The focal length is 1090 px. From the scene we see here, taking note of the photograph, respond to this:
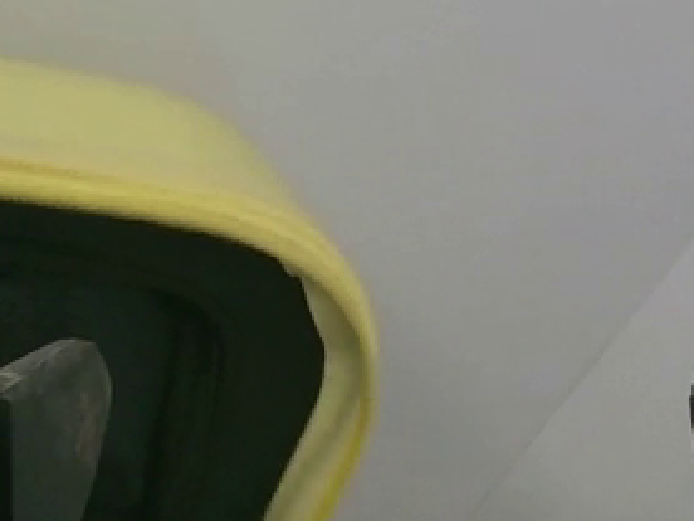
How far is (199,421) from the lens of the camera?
34.0cm

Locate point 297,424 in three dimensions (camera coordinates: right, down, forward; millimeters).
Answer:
(-15, 51, 344)

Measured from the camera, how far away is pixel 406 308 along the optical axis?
45.5 centimetres

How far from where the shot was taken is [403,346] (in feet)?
1.541

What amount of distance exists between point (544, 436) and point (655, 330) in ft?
0.275

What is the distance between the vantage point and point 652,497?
0.484 metres

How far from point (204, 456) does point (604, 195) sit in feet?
0.664

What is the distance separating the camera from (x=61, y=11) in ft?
1.095

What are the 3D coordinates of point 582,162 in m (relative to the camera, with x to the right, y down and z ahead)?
(0.096, -0.040, 0.436)

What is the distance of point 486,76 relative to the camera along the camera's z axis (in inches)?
15.57

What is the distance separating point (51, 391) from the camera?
0.434ft

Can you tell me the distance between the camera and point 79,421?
0.143m

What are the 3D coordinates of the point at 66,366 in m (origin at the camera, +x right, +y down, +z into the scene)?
(-0.034, 0.013, 0.138)

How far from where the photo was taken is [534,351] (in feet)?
1.640
